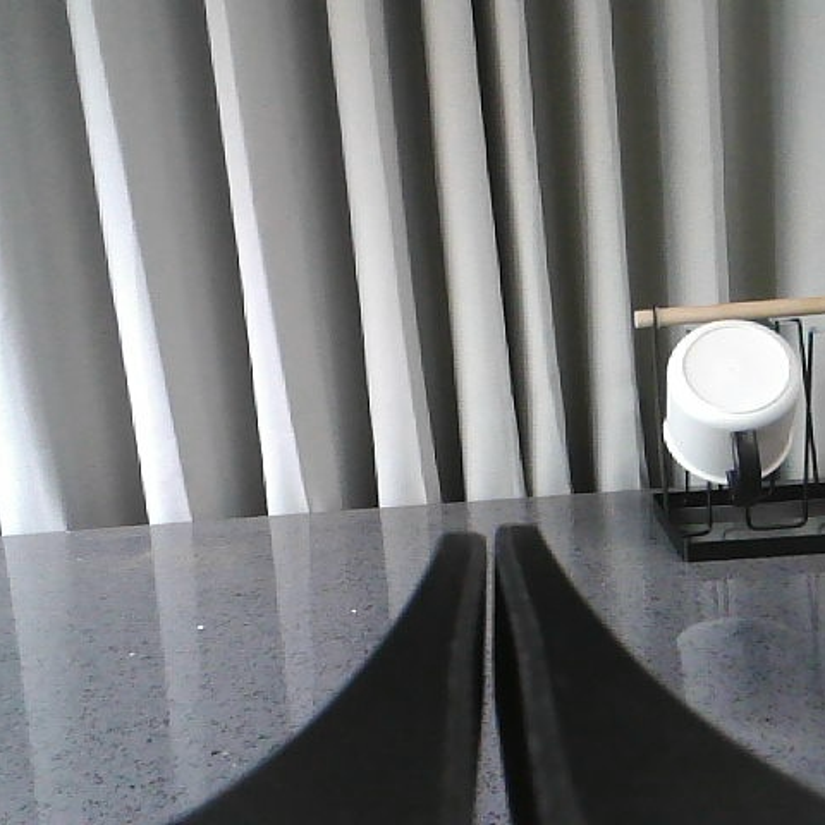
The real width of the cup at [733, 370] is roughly 8.5 centimetres.
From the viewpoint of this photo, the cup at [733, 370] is 57.1 centimetres away.
